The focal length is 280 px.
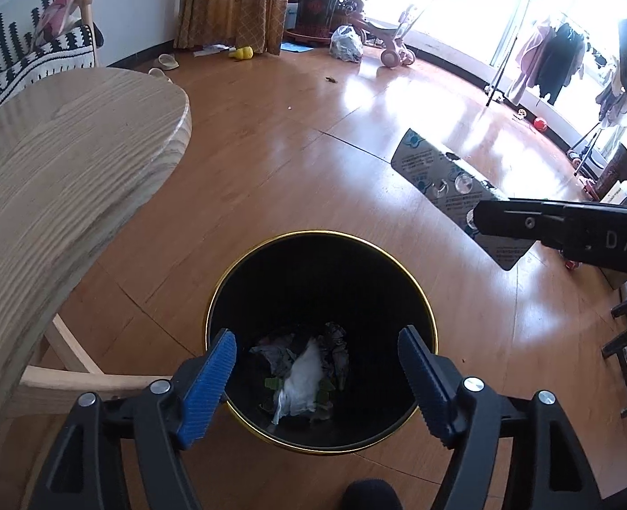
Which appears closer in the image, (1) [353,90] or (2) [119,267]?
(2) [119,267]

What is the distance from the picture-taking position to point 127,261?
1.733 feet

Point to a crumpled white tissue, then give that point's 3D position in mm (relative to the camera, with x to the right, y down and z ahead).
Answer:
(304, 376), at (-13, 185, 392)

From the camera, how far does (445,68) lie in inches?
83.05

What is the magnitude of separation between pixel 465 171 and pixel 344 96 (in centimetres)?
122.5

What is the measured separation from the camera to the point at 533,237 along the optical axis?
0.337 ft

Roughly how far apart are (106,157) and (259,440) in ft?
1.533

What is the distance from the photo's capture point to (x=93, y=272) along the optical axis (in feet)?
1.625

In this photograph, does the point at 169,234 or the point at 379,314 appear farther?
the point at 169,234

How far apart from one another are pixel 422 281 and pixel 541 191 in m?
1.152

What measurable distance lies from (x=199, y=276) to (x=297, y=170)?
417mm

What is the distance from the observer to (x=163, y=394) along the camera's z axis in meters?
0.064

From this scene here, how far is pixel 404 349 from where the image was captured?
0.101 m

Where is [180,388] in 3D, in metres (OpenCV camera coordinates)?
(-0.041, 0.041, 0.071)

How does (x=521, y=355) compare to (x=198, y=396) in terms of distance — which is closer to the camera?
(x=198, y=396)

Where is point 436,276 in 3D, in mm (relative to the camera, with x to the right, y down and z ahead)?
(303, 53, 631)

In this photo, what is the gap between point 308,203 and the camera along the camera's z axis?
700mm

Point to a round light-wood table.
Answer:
(45, 186)

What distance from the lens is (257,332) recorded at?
40.1 cm
